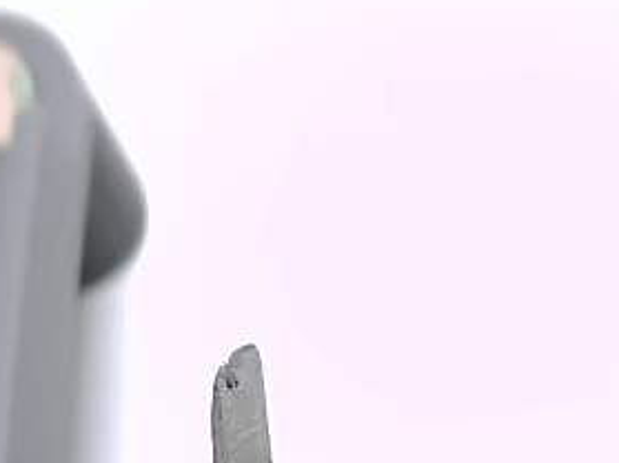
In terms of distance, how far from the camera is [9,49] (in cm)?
31.2

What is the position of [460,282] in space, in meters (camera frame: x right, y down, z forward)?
(0.030, 0.010, 0.305)

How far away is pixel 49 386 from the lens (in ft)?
0.866

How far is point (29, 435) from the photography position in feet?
0.839

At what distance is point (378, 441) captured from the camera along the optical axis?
291mm

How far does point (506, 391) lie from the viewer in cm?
29.1

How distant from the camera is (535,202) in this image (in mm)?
311

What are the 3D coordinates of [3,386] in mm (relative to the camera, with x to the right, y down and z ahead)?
(-53, 26, 254)

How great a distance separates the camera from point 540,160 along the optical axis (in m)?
0.316

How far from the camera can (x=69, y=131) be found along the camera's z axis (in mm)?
289

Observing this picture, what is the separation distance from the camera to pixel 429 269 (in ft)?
1.011

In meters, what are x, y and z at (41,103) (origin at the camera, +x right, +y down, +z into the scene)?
(-0.052, -0.025, 0.289)
